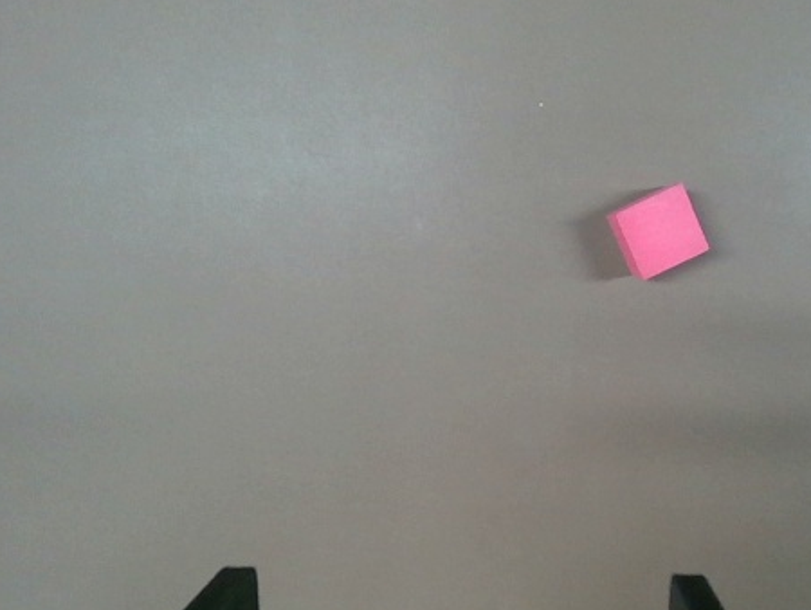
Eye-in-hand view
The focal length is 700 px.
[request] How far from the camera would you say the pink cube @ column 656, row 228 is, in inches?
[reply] 22 in.
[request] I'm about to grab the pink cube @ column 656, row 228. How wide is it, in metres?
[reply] 0.06 m.
